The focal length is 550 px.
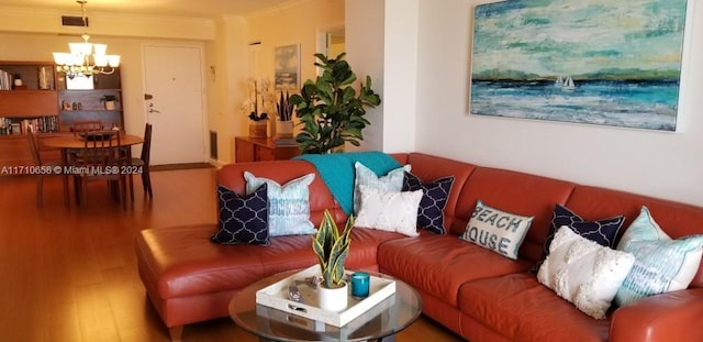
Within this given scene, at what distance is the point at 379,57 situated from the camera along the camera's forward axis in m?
4.34

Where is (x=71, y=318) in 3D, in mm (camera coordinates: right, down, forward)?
(-1553, 818, 3070)

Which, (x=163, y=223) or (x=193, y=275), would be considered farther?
(x=163, y=223)

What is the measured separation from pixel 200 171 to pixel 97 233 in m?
3.46

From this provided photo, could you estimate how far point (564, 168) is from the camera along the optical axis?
319 cm

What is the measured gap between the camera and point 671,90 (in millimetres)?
2598

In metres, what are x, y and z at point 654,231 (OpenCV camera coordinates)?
(1.28, 0.26, 2.33)

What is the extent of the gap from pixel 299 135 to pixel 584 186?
2.26m

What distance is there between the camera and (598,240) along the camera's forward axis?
2494 mm

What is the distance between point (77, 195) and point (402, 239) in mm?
4191

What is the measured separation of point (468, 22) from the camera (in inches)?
150

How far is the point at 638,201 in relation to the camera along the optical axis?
8.48 feet

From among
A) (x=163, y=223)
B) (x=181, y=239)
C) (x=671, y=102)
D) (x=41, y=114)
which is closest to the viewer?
(x=671, y=102)

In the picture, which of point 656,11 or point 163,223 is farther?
point 163,223

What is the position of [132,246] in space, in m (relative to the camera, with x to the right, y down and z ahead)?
(-1.76, 0.61, 4.44)

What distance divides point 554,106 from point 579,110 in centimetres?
18

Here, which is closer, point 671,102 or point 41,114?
point 671,102

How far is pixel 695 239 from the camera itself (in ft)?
7.13

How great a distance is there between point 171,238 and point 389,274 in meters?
1.26

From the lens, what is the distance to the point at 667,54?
102 inches

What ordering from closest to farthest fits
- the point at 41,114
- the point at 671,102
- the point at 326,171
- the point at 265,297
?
the point at 265,297
the point at 671,102
the point at 326,171
the point at 41,114

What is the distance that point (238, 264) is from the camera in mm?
2836

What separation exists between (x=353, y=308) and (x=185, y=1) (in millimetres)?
5374
